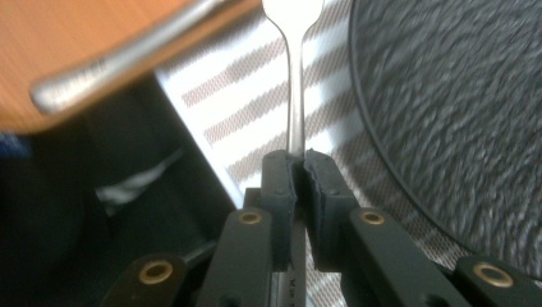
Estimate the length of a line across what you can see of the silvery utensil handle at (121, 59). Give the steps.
Actual span: about 8.9 cm
Opposite edges: (36, 104), (201, 19)
Apparent span = sqrt((201 - 36)^2 + (104 - 19)^2) = 186 px
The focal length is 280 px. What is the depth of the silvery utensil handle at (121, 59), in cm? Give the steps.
Depth = focal length * actual span / apparent span = 280 * 8.9 / 186 = 13.4 cm
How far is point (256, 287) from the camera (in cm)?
4.8
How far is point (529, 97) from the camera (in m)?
0.142
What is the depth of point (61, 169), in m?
0.233
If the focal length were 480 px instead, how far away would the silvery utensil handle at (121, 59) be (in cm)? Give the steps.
Depth = focal length * actual span / apparent span = 480 * 8.9 / 186 = 23.0 cm
